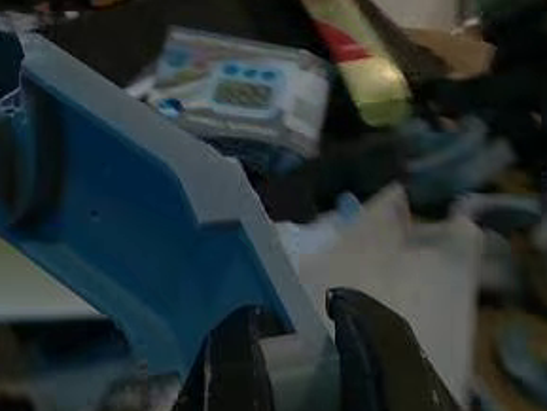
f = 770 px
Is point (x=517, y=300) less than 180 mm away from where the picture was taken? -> No.
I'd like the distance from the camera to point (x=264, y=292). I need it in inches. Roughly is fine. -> Estimated at 5 in.
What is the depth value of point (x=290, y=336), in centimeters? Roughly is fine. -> 10 cm from the camera.
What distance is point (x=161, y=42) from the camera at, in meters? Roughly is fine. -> 0.43 m or so.
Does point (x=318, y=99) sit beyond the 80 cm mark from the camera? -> No.
